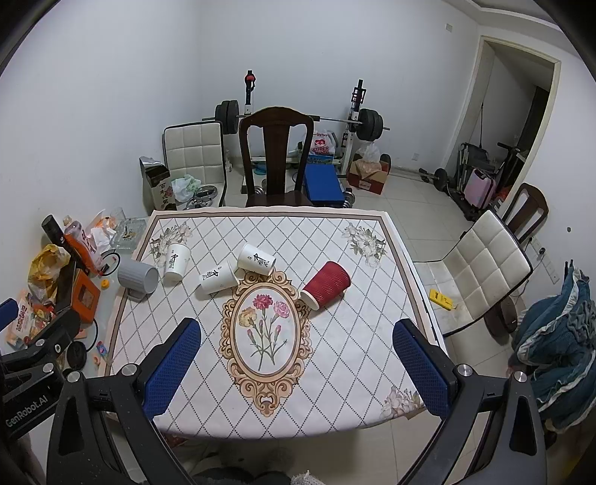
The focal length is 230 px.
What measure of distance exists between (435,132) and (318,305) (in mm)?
2930

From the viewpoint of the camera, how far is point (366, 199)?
222.1 centimetres

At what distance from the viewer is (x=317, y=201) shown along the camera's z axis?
1.774 metres

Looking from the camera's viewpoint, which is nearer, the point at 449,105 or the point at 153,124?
the point at 153,124

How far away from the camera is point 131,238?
2.202 feet

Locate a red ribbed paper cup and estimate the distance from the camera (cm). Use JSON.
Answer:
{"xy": [326, 285], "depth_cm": 54.6}

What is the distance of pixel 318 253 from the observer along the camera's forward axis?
27.78 inches

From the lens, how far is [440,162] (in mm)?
2677

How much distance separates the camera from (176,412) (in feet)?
1.148

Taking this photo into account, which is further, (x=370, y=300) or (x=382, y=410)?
(x=370, y=300)

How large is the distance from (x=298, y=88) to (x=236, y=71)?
62.6cm

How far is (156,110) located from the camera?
1050mm

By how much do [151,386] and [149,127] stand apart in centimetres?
145.8

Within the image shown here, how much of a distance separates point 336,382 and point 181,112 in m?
1.952

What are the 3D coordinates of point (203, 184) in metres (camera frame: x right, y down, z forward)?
(-0.641, -0.400, 1.449)

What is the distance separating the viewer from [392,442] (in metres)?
0.784

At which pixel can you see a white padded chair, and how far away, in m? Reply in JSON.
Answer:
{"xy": [482, 269], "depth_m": 0.866}

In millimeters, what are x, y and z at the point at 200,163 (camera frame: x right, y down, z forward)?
(-639, -528, 1372)

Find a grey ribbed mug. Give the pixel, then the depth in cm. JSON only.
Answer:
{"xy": [138, 277], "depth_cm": 49.6}

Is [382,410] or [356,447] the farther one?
[356,447]
